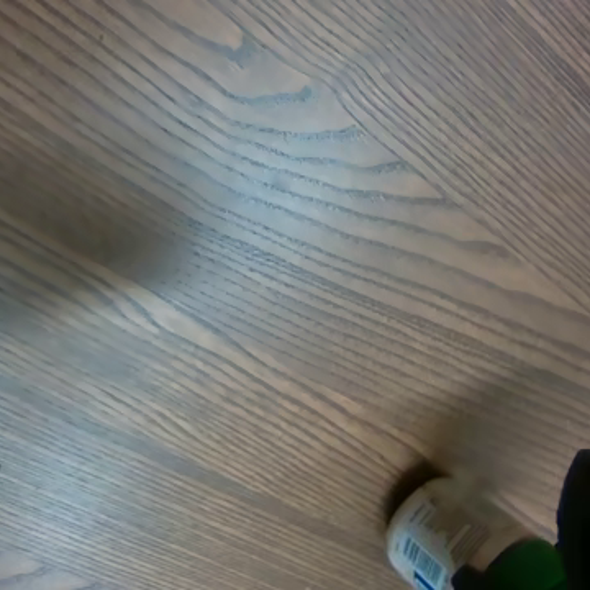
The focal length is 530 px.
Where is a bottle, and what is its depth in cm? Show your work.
Pixel: (461, 546)
Opposite edges: (387, 533), (531, 533)
Span in pixels = 531 - 387 = 144 px
Physical span ~ 7.9 cm
Depth = focal length * physical span / span in pixels = 530 * 7.9 / 144 = 29.1 cm
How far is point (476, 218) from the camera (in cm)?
28.6
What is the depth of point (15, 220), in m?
0.236
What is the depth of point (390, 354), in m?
0.298
